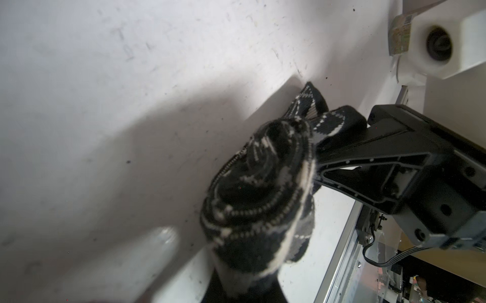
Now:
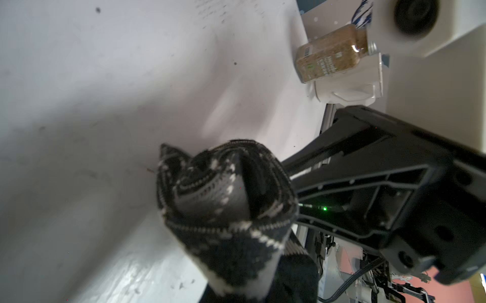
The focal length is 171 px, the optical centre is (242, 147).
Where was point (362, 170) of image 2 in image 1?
moved
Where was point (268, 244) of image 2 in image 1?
moved
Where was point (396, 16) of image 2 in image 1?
moved
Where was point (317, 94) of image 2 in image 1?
[397, 72]
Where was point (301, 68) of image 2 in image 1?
[396, 37]
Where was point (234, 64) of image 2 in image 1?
[353, 9]
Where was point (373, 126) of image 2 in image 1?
moved
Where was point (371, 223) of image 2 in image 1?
moved
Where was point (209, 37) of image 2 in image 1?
out of view
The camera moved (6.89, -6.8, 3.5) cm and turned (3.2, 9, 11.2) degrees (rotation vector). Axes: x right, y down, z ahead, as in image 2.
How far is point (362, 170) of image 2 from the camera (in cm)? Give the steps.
Same point in image 1: it moved, so can't triangulate
Estimated depth: about 8.4 cm
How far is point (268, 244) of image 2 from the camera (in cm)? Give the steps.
Same point in image 1: it moved, so can't triangulate
Estimated depth: about 5.3 cm
